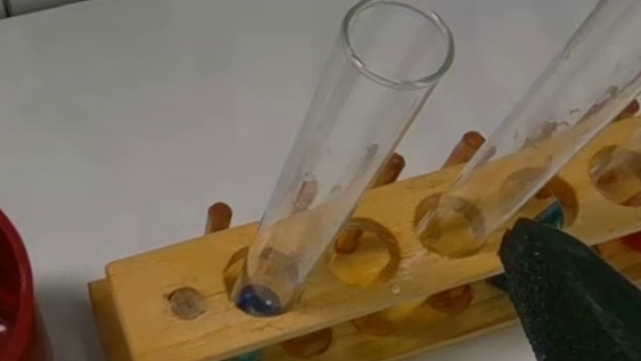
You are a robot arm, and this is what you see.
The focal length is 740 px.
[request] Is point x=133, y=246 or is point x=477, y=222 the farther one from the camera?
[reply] Point x=133, y=246
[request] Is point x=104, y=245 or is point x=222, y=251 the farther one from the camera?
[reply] Point x=104, y=245
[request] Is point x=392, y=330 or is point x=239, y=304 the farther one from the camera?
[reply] Point x=392, y=330
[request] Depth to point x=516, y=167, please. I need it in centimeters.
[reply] 20.3 centimetres
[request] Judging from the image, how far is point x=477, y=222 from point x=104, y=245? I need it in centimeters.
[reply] 15.1 centimetres
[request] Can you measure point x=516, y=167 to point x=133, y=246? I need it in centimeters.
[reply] 16.1 centimetres
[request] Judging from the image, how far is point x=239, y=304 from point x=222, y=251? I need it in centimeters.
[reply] 1.7 centimetres
